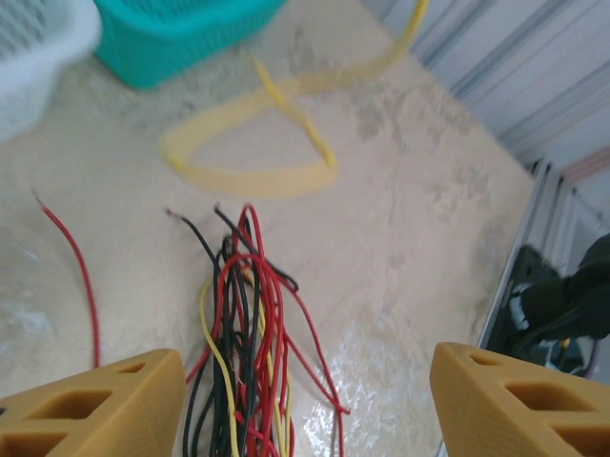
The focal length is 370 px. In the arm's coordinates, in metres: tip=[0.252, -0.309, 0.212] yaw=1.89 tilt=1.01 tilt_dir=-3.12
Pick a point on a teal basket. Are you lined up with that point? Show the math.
Teal basket: at (153, 38)
Spot straight below the gripper: (179, 398)
Gap right in the picture ≈ -0.066 m
Gap up in the picture ≈ 0.204 m
Picture right, in the arm's axes = (cos(yaw), sin(yaw)) = (cos(1.89), sin(1.89)) = (-0.314, 0.949)
Picture up, in the arm's axes = (-sin(yaw), cos(yaw)) = (-0.949, -0.314)
Move = gap right · picture right + gap up · picture up = -0.066 · (-0.314, 0.949) + 0.204 · (-0.949, -0.314) = (-0.173, -0.127) m
Goal = tip + move = (0.252, -0.309) + (-0.173, -0.127) = (0.079, -0.436) m
Distance to move = √((-0.173)² + (-0.127)²) = 0.215 m
Lined up (within 0.02 m)? 0.215 ≥ 0.02, so no
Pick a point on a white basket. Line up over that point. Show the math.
White basket: at (62, 40)
Spot straight below the gripper: (179, 398)
Gap right in the picture ≈ -0.108 m
Gap up in the picture ≈ 0.168 m
Picture right, in the arm's axes = (cos(yaw), sin(yaw)) = (cos(1.89), sin(1.89)) = (-0.314, 0.949)
Picture up, in the arm's axes = (-sin(yaw), cos(yaw)) = (-0.949, -0.314)
Move = gap right · picture right + gap up · picture up = -0.108 · (-0.314, 0.949) + 0.168 · (-0.949, -0.314) = (-0.126, -0.155) m
Goal = tip + move = (0.252, -0.309) + (-0.126, -0.155) = (0.126, -0.464) m
Distance to move = √((-0.126)² + (-0.155)²) = 0.200 m
Lined up already (within 0.02 m)? 0.200 ≥ 0.02, so no
